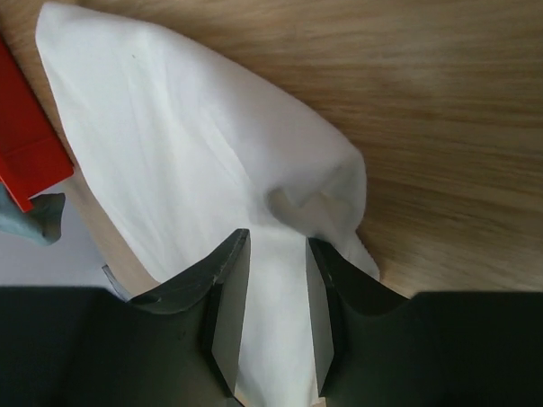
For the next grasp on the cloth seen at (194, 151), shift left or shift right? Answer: left
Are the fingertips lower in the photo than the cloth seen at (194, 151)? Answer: yes
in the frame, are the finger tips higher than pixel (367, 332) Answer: yes
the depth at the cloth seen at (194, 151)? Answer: 17 centimetres
